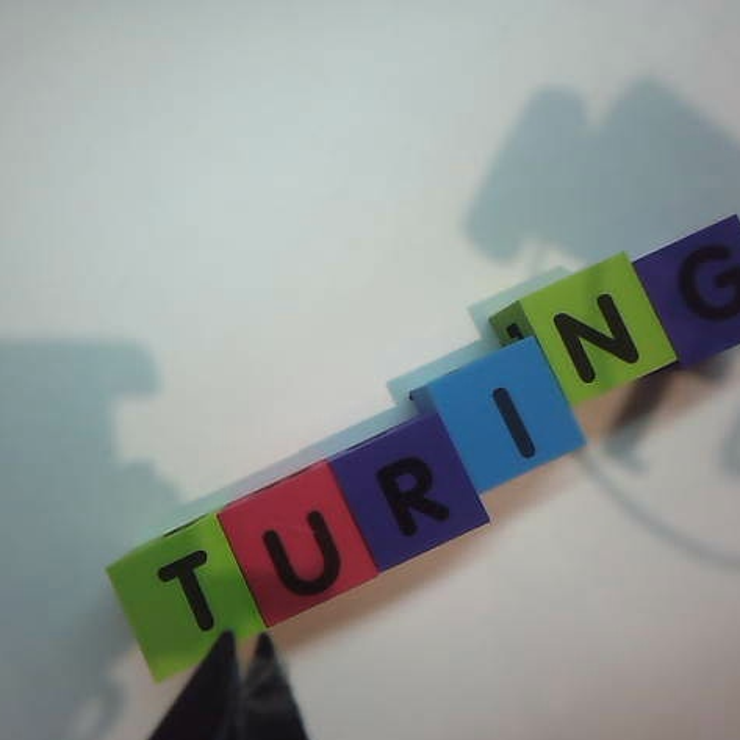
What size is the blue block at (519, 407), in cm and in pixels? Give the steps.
Physical size ≈ 5.0 cm
Opposite edges: (452, 439), (561, 388)
Apparent size = √((561 - 452)² + (439 - 388)²) = 120 px
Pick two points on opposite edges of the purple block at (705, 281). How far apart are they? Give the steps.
Physical size ≈ 4.8 cm
Opposite edges: (685, 238), (735, 343)
Apparent size = √((735 - 685)² + (343 - 238)²) = 116 px
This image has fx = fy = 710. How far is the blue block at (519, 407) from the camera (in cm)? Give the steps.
Distance from the camera = focal length × physical size / apparent size = 710 × 5.0 / 120 = 29.6 cm
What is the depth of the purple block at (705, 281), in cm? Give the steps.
Distance from the camera = focal length × physical size / apparent size = 710 × 4.8 / 116 = 29.4 cm
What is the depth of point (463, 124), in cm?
35.5
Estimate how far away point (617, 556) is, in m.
0.341
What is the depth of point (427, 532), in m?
0.292
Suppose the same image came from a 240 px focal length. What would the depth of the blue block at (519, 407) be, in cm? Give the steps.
Distance from the camera = focal length × physical size / apparent size = 240 × 5.0 / 120 = 10.0 cm
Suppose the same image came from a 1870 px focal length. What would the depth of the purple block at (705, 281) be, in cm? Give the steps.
Distance from the camera = focal length × physical size / apparent size = 1870 × 4.8 / 116 = 77.4 cm
